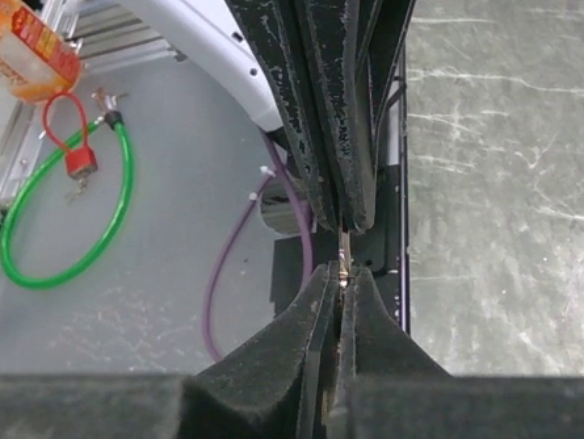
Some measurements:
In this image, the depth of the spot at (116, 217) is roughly 68.0 cm.
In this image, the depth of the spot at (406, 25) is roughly 16.4 cm.
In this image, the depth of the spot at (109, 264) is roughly 66.0 cm.
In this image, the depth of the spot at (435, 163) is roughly 54.7 cm.
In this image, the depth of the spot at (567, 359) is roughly 41.4 cm.
